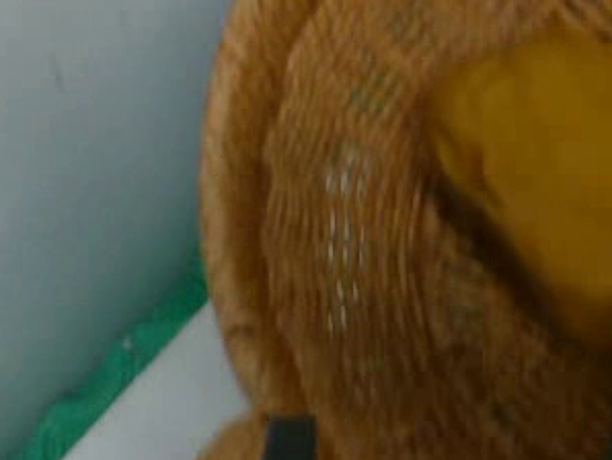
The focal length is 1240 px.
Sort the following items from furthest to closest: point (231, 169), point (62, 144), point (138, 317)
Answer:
point (138, 317) > point (62, 144) > point (231, 169)

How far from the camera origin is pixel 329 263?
13.71 inches

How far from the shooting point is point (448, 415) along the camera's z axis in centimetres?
33.6

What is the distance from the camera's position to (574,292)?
0.982ft

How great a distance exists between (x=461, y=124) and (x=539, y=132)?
21mm

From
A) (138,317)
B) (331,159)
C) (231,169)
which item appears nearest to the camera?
(231,169)

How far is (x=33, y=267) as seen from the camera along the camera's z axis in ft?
1.908

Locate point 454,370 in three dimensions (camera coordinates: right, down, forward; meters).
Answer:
(0.041, 0.039, 0.341)

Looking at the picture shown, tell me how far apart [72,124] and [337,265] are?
0.228 m

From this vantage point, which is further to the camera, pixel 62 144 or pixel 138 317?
pixel 138 317

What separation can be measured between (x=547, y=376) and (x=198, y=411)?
101mm

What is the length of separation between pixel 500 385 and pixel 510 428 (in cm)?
1.3

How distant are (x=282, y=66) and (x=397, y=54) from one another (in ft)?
0.168

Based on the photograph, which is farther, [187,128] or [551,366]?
[187,128]

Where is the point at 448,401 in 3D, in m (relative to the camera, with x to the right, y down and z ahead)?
(0.039, 0.047, 0.338)

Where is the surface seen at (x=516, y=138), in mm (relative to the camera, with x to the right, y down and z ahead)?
(53, -23, 314)

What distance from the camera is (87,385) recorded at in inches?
25.63

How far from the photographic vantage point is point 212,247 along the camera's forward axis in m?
0.295

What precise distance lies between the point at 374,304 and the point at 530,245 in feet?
0.198

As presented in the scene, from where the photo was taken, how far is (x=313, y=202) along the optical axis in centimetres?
34.7

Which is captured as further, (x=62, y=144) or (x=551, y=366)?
(x=62, y=144)

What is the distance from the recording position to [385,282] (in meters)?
0.352

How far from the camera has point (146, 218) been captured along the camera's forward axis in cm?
62.2
